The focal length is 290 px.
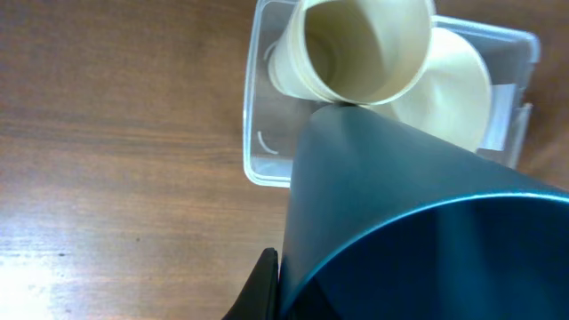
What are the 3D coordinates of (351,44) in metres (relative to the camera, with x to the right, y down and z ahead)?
(0.065, -0.114, 0.282)

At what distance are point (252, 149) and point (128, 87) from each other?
0.166 m

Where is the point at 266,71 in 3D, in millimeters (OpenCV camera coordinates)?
(-24, -112, 364)

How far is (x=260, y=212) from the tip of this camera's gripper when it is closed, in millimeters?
305

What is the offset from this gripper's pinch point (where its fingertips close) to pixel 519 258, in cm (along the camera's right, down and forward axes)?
(9.4, 0.5, 1.8)

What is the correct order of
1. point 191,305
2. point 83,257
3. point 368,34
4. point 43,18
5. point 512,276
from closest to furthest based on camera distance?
point 512,276
point 368,34
point 43,18
point 83,257
point 191,305

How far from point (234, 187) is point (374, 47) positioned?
0.240 meters

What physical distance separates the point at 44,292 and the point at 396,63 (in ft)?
1.578

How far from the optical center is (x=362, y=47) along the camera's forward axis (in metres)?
0.264

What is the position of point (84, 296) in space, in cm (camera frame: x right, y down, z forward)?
(-26.3, 17.7, 37.3)

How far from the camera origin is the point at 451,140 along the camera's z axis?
0.357 meters

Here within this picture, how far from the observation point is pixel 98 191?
0.355 meters

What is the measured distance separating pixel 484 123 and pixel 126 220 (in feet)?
1.483

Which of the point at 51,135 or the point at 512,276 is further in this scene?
the point at 51,135

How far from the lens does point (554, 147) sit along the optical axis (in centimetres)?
46.7

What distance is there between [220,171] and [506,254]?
31.6cm

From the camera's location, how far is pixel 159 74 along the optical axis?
0.346 meters

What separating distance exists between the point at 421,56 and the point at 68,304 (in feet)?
1.598

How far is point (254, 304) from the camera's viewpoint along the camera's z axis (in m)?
0.060

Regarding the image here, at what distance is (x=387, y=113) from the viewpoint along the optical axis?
1.219 ft

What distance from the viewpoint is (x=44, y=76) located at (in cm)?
32.5

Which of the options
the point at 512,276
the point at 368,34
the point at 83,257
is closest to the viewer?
the point at 512,276

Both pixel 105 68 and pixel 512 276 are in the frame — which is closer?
pixel 512 276

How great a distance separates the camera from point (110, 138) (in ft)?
1.141

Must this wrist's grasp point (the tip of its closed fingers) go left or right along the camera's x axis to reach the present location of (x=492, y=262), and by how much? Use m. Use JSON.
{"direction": "right", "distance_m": 0.088}

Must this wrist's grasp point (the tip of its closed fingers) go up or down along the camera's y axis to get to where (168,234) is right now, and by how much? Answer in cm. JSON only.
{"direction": "down", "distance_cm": 6.3}
